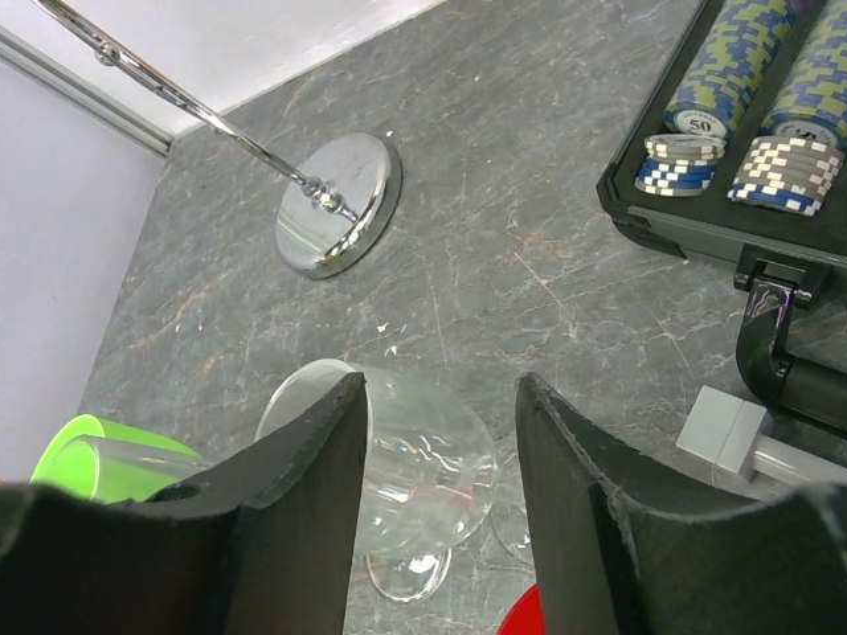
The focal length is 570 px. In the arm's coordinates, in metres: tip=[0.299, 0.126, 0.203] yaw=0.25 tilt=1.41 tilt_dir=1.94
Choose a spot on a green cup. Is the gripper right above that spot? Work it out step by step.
Green cup: pixel (109, 462)
Spot straight below the gripper: (657, 497)
Error right in the picture ≈ -0.226 m
Error up in the picture ≈ 0.015 m
Picture right, in the arm's axes = (cos(yaw), sin(yaw)) = (cos(0.25), sin(0.25)) = (0.969, 0.247)
Picture up, in the arm's axes = (-sin(yaw), cos(yaw)) = (-0.247, 0.969)
Move = error right × picture right + error up × picture up = -0.226 × (0.969, 0.247) + 0.015 × (-0.247, 0.969) = (-0.223, -0.041) m
Target = tip + move = (0.299, 0.126) + (-0.223, -0.041) = (0.076, 0.085) m
Distance to move = √((-0.223)² + (-0.041)²) = 0.227 m
Lined up (within 0.02 m)? 0.227 ≥ 0.02, so no
